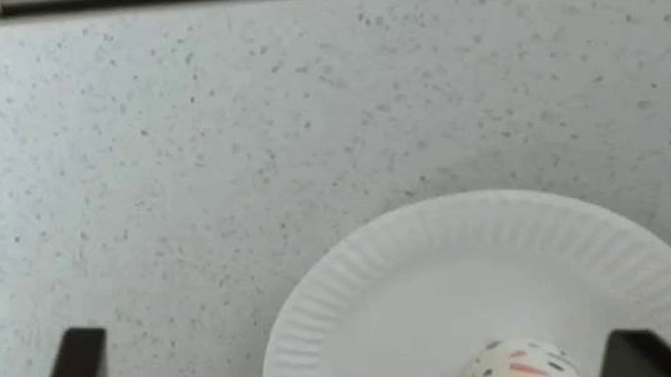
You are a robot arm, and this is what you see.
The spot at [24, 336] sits 50.8 cm from the camera.
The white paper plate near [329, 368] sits 48.3 cm from the camera.
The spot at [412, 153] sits 45.4 cm from the camera.
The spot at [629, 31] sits 43.0 cm from the camera.
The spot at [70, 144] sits 46.9 cm from the camera.
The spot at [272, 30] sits 44.3 cm from the camera.
